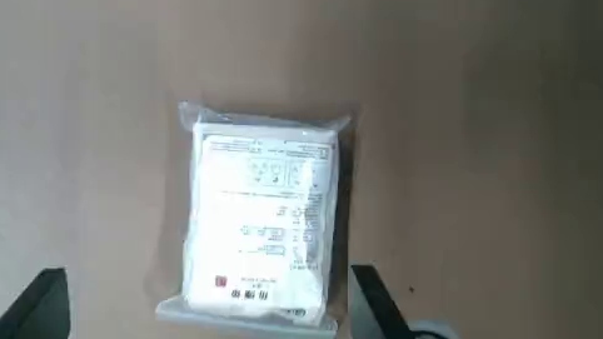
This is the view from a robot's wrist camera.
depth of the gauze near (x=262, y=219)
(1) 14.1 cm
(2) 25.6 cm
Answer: (2)
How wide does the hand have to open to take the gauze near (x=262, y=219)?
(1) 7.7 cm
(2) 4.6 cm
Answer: (1)
